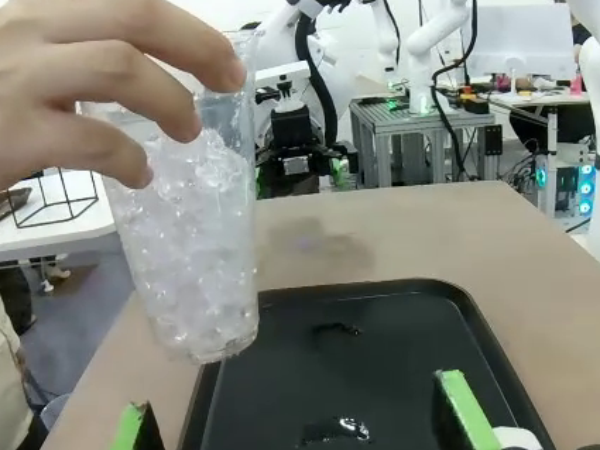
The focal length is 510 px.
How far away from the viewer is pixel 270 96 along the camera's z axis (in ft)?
2.176

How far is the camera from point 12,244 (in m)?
0.843

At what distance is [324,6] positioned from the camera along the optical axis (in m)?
0.707

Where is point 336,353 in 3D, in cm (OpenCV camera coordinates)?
(3.5, 12.0, 46.5)

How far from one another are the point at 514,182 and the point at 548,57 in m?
0.818

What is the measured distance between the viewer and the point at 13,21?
0.514 feet

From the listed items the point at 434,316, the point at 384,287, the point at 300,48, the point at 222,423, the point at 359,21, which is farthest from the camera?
the point at 359,21

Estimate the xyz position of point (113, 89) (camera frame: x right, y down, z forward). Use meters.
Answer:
(-0.064, -0.047, 0.163)

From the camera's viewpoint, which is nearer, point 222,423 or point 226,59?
point 226,59

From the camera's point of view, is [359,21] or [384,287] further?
[359,21]

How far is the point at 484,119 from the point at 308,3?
6.307 ft

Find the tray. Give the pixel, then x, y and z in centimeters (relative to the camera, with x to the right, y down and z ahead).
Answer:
[407,360], at (9.8, 12.2, 44.3)

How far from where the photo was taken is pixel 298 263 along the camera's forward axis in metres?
0.653

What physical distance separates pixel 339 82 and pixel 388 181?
1.870 m

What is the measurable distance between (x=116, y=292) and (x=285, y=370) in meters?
2.337

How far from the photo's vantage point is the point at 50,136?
0.540 ft

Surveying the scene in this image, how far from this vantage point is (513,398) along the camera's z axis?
14.65 inches

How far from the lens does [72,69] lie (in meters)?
0.156

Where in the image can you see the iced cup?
(192, 247)
